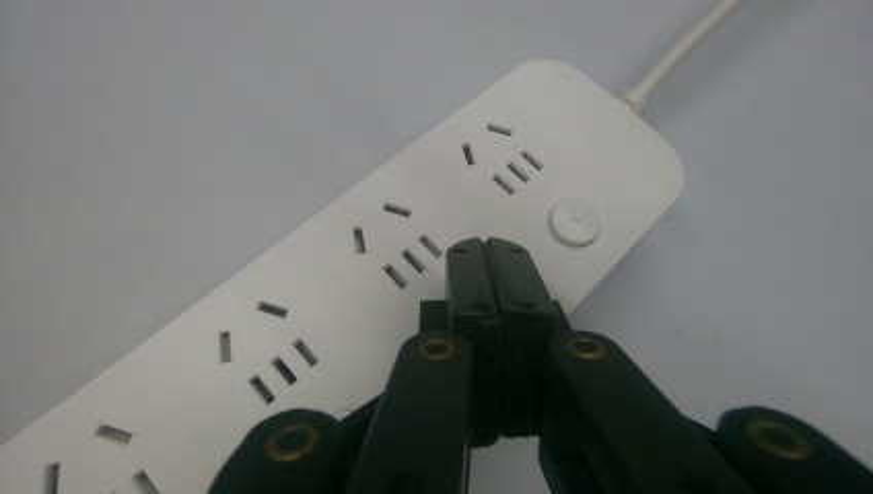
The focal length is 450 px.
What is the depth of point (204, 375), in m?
0.106
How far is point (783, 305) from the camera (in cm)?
15.8
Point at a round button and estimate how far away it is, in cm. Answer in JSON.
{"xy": [573, 223], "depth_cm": 12.6}
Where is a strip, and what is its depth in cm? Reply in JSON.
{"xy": [340, 287], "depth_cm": 11.6}
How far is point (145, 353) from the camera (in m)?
0.107
